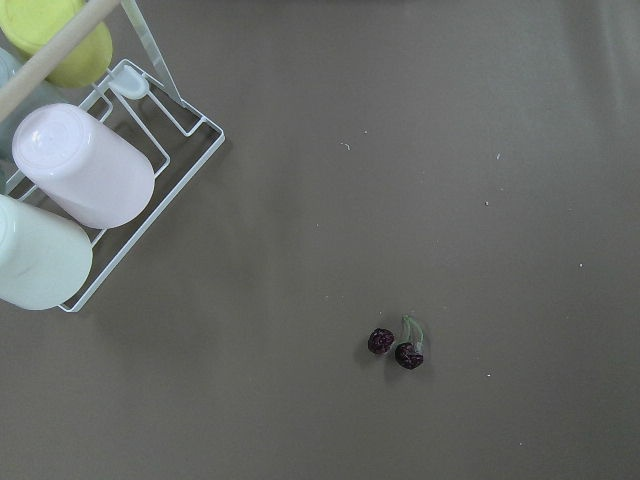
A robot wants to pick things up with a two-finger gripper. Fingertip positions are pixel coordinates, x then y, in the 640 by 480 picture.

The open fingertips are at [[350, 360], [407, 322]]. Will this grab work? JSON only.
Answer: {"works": true}

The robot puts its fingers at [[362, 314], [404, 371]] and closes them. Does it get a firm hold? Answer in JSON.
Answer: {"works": false, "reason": "blocked"}

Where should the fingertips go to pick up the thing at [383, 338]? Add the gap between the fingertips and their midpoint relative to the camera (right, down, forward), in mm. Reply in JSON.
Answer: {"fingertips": [[377, 364], [380, 317]], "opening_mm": 44, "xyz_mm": [57, 95, 452]}

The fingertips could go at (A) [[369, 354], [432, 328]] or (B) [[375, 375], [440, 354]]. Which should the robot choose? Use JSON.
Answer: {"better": "B", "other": "slips"}

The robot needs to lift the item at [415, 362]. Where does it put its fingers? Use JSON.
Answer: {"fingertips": [[402, 379], [409, 332]]}

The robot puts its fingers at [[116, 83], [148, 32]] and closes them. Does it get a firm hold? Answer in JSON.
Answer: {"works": false, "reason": "finger_hits_object"}

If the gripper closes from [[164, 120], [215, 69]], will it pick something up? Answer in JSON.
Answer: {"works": false, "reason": "finger_hits_object"}

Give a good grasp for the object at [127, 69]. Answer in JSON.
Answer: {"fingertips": [[122, 123], [160, 83]]}

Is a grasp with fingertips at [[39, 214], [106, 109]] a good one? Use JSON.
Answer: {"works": true}

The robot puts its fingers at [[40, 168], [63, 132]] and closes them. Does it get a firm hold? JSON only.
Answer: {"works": false, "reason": "too_narrow"}

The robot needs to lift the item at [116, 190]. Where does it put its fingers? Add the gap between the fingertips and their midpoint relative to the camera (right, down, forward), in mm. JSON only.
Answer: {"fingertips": [[41, 209], [125, 123]], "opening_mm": 84, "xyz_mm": [-169, -56, 333]}

